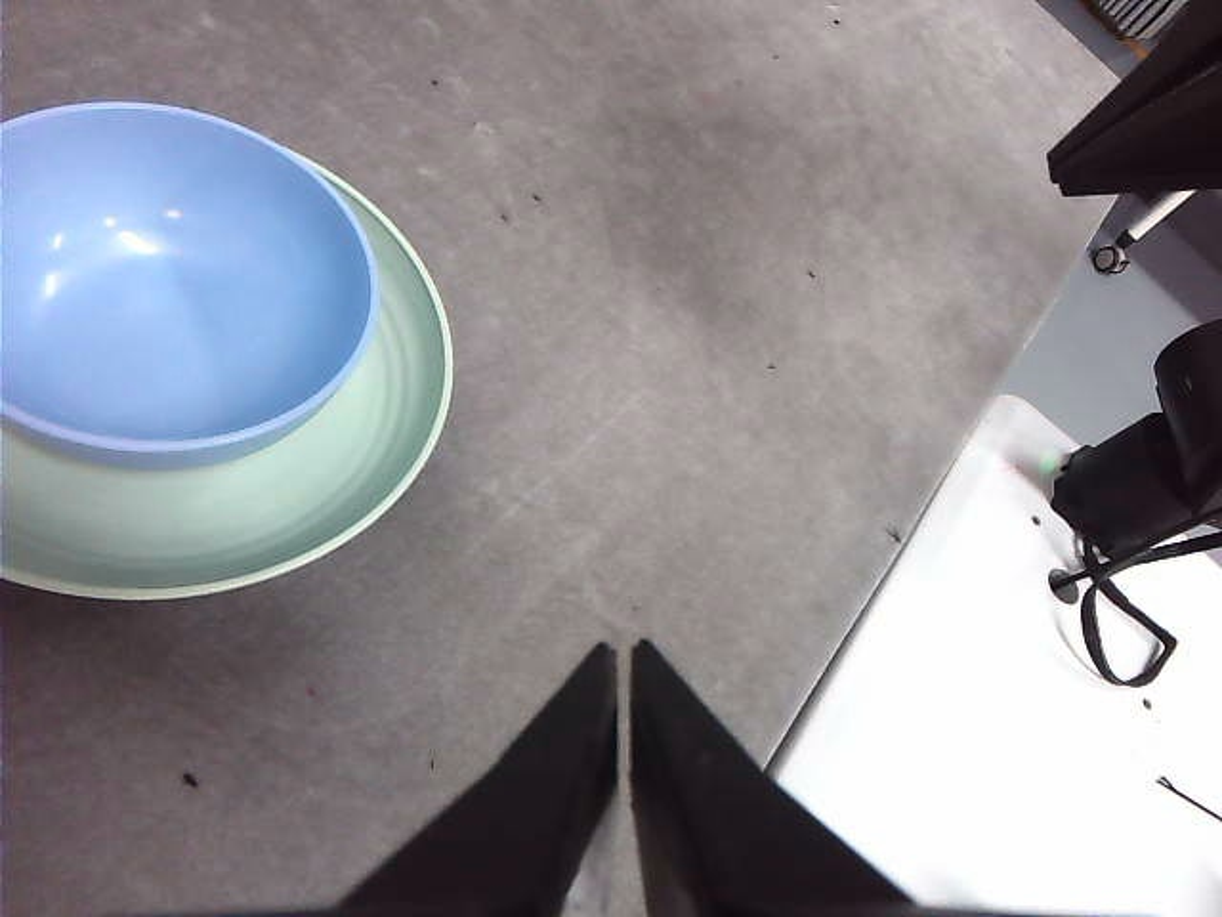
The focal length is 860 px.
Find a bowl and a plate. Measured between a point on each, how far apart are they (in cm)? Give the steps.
Bowl: pixel (168, 277), depth ≈ 30.7 cm
Plate: pixel (289, 505), depth ≈ 29.0 cm
Offset across the image ≈ 9.3 cm
Depth offset = 30.7 − 29.0 = 1.7 cm
Distance = √(offset across the image² + depth offset²) = √(9.3² + 1.7²) = 9.5 cm
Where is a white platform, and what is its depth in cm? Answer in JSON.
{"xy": [993, 726], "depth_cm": 40.4}
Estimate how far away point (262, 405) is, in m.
0.303
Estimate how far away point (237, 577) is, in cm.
26.4
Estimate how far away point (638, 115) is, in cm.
50.1
